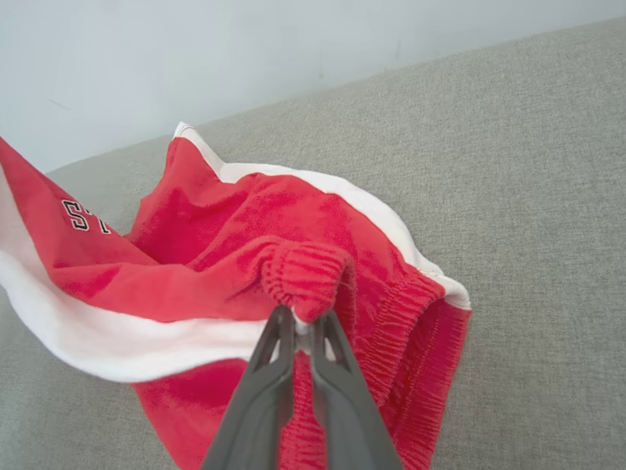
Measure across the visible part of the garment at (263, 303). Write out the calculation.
Actual size ≈ 20.0 cm
Edges: (6, 291), (468, 314)
Size in the image = sqrt((468 - 6)^2 + (314 - 291)^2) = 463 px
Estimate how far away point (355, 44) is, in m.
0.453
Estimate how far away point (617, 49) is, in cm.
23.1
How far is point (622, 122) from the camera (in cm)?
19.6
